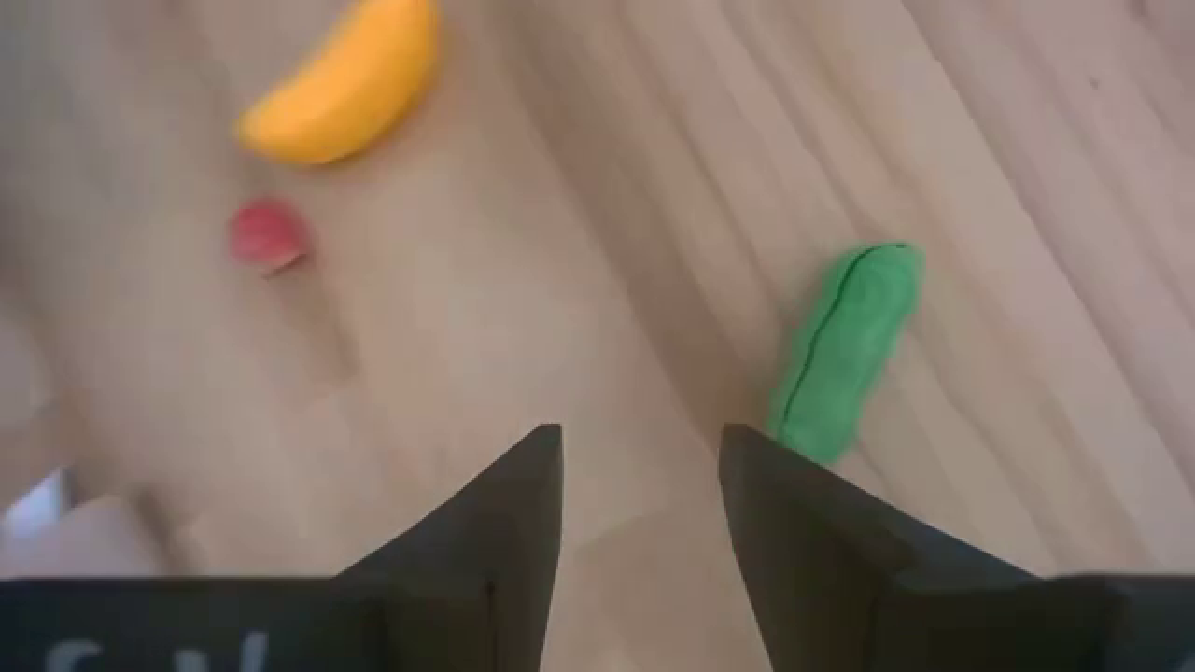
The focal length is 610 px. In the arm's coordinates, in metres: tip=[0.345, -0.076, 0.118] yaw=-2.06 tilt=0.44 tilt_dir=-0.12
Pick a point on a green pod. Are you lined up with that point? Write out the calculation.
Green pod: pixel (848, 335)
Spot straight below the gripper: (675, 404)
Error right in the picture ≈ 0.058 m
Error up in the picture ≈ 0.024 m
Picture right, in the arm's axes = (cos(yaw), sin(yaw)) = (cos(-2.06), sin(-2.06)) = (-0.470, -0.883)
Picture up, in the arm's axes = (-sin(yaw), cos(yaw)) = (0.883, -0.470)
Move = error right × picture right + error up × picture up = 0.058 × (-0.470, -0.883) + 0.024 × (0.883, -0.470) = (-0.006, -0.062) m
Goal = tip + move = (0.345, -0.076) + (-0.006, -0.062) = (0.339, -0.138) m
Distance to move = √((-0.006)² + (-0.062)²) = 0.062 m
Lined up (within 0.02 m)? 0.062 ≥ 0.02, so no
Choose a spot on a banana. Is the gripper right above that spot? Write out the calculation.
Banana: pixel (350, 92)
Spot straight below the gripper: (675, 404)
Error right in the picture ≈ -0.119 m
Error up in the picture ≈ 0.116 m
Picture right, in the arm's axes = (cos(yaw), sin(yaw)) = (cos(-2.06), sin(-2.06)) = (-0.470, -0.883)
Picture up, in the arm's axes = (-sin(yaw), cos(yaw)) = (0.883, -0.470)
Move = error right × picture right + error up × picture up = -0.119 × (-0.470, -0.883) + 0.116 × (0.883, -0.470) = (0.158, 0.051) m
Goal = tip + move = (0.345, -0.076) + (0.158, 0.051) = (0.503, -0.025) m
Distance to move = √(0.158² + 0.051²) = 0.166 m
Lined up (within 0.02 m)? 0.166 ≥ 0.02, so no
